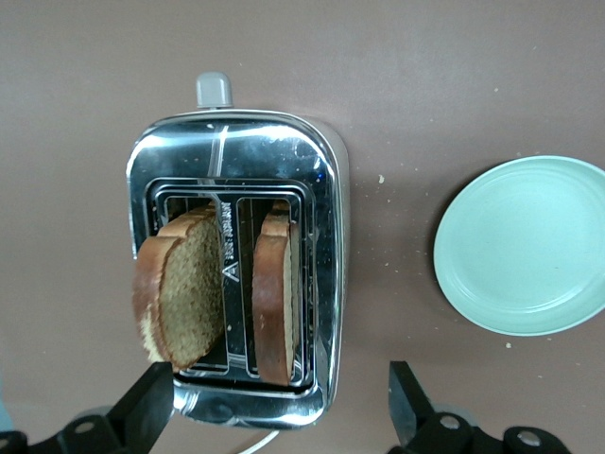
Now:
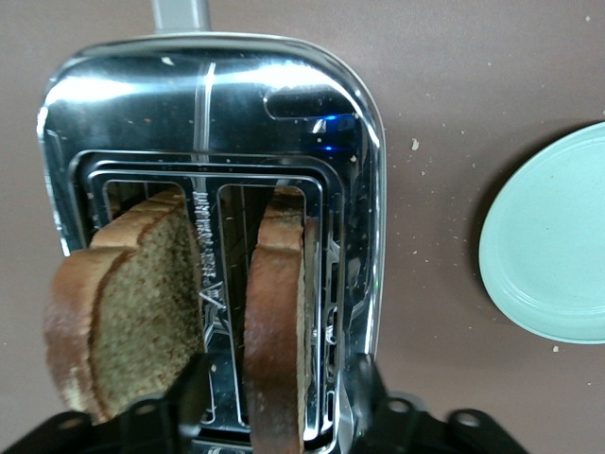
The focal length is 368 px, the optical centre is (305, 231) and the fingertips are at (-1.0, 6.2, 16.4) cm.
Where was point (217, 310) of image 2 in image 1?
[233, 290]
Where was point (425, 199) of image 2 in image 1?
[392, 221]
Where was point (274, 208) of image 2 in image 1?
[272, 214]
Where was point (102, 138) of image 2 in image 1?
[168, 170]
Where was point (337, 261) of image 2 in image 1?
[312, 246]
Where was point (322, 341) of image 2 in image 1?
[304, 307]
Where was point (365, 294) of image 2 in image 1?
[330, 267]
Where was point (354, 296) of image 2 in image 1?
[323, 269]
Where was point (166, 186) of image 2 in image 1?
[202, 202]
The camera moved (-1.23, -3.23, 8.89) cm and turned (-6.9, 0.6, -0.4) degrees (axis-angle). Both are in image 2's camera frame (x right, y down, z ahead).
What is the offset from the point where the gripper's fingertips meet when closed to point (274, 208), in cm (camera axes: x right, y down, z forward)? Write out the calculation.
Same point in image 1: (272, 214)
Lens distortion: small
Without the rotation = (272, 214) rotated by (6.9, -0.6, 0.4) degrees = (268, 169)
Disparity in y = 169 - 208 = -39 px
Pixels from centre = 169 - 231 = -62 px
Depth = (focal length · move down - pixels from centre · move ahead) / disparity = (368 · (-3.23) - (-62) · 8.89) / (-39) = (-1188.64 - (-551.18)) / (-39) = -637.46 / (-39) = 16.3 cm
Right of the camera = (x - centre x) · depth / focal length = (274 - 305) · 16.3 / 368 = -1.4 cm
Down from the camera = (y - centre y) · depth / focal length = (208 - 231) · 16.3 / 368 = -1.0 cm
From the fingertips = (right, down, depth) - fingertips = (-1.4, -1.0, 16.3) - (-1.0, 6.2, 16.4) = (-0.4, -7.2, -0.1) cm
Between the fingers? no
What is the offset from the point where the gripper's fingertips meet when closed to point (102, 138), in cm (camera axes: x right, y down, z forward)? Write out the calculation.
Same point in image 1: (168, 170)
Lens distortion: small
Without the rotation = (168, 170) rotated by (6.9, -0.6, 0.4) degrees = (160, 122)
Disparity in x = 160 - 102 = 58 px
Pixels from centre = 160 - 305 = -145 px
Depth = (focal length · move right - pixels from centre · move ahead) / disparity = (368 · (-1.23) - (-145) · 8.89) / 58 = (-452.64 - (-1289.05)) / 58 = 836.41 / 58 = 14.4 cm
Right of the camera = (x - centre x) · depth / focal length = (102 - 305) · 14.4 / 368 = -7.9 cm
Down from the camera = (y - centre y) · depth / focal length = (138 - 231) · 14.4 / 368 = -3.6 cm
From the fingertips = (right, down, depth) - fingertips = (-7.9, -3.6, 14.4) - (-1.0, 6.2, 16.4) = (-6.9, -9.8, -2.0) cm
Between the fingers? no
